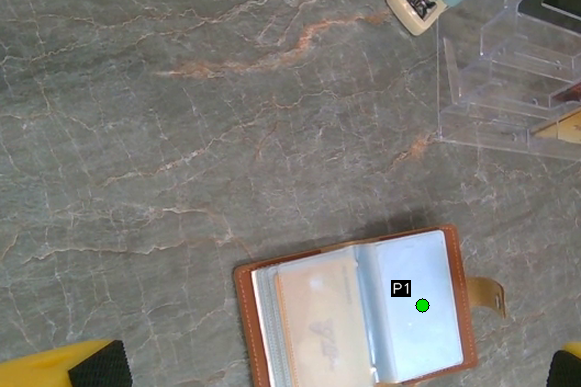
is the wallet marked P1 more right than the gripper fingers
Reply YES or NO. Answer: YES
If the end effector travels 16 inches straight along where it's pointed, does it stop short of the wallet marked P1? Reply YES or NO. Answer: NO
